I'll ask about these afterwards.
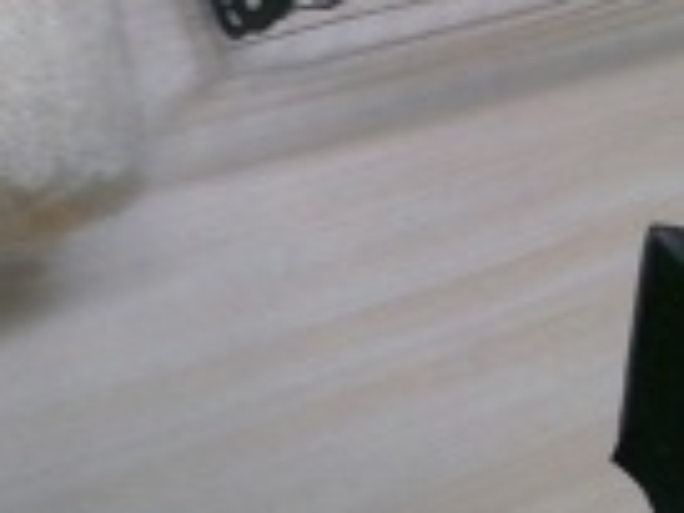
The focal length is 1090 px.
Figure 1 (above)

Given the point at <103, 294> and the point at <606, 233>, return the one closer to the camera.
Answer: the point at <103, 294>
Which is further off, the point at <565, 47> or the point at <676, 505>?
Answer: the point at <565, 47>
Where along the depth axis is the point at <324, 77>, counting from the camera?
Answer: 0.230 meters
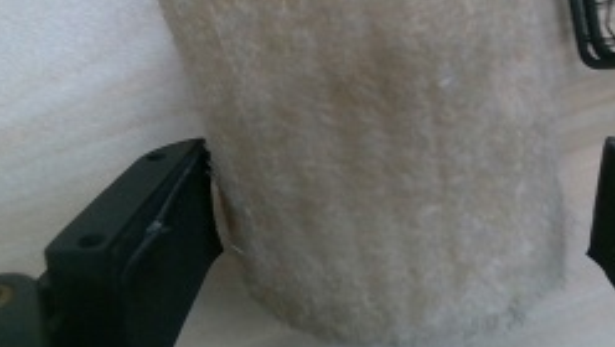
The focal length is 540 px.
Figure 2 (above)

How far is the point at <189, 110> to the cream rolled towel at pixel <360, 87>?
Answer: 0.063 meters
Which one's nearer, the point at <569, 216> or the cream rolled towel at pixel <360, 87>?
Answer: the cream rolled towel at pixel <360, 87>
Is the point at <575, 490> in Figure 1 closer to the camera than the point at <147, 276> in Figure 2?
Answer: no
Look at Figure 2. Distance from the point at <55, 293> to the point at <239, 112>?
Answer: 0.032 meters
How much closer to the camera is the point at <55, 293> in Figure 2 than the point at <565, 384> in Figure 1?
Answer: 0.173 meters
